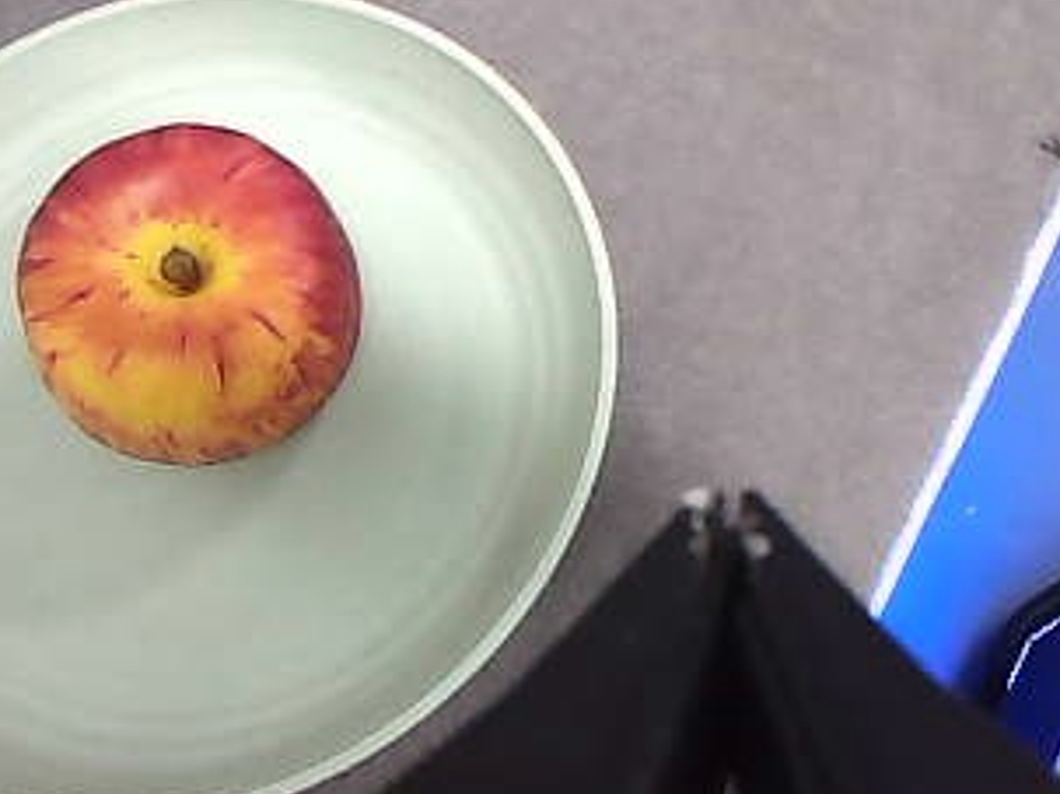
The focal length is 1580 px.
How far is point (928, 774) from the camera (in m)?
0.086
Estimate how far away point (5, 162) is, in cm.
40.3
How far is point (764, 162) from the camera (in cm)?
40.4
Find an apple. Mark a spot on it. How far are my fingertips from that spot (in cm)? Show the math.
Where the fingertips would meet: at (724, 546), depth ≈ 13.3 cm
Apple: at (183, 267), depth ≈ 34.6 cm
Ahead = object depth − fingertip depth = 34.6 − 13.3 = 21.3 cm
Right of the fingertips ≈ -11.8 cm
Down from the fingertips ≈ -1.8 cm
Straight-line distance = √(ahead² + right² + down²) = √(21.3² + (-11.8)² + (-1.8)²) = 24.4 cm
